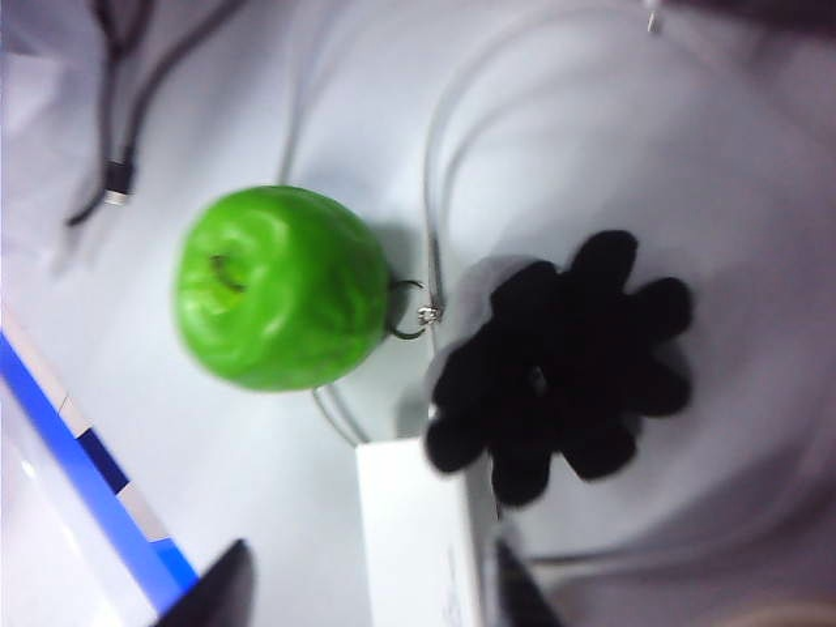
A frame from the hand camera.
lateral correction for the green apple (inches; positive means right):
-1.6
the green apple along-axis offset from fingertips (inches):
4.3
